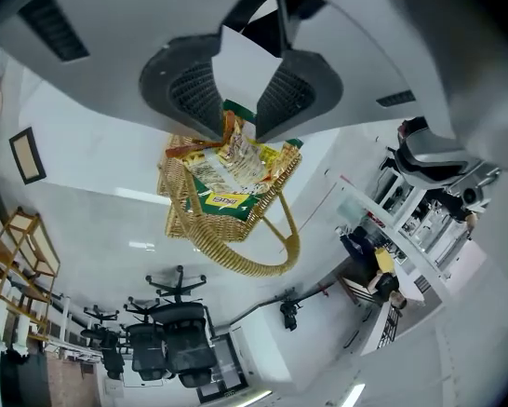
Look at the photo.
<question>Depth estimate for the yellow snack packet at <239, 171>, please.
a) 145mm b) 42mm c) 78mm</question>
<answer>a</answer>
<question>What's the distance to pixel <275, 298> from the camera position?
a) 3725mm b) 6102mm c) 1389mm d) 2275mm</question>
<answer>a</answer>
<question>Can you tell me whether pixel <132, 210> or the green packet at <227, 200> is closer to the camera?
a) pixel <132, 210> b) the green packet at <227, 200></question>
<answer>b</answer>
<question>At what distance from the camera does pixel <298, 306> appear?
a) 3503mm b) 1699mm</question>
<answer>a</answer>
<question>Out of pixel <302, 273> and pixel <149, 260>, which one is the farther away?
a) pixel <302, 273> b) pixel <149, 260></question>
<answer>a</answer>
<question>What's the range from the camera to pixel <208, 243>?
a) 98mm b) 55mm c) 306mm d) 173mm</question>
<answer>a</answer>
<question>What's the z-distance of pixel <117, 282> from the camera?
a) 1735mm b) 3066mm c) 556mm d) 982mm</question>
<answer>d</answer>
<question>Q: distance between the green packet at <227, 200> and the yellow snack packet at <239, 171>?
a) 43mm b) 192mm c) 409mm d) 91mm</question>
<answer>d</answer>
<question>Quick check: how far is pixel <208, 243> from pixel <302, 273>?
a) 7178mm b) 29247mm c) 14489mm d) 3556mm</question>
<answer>d</answer>
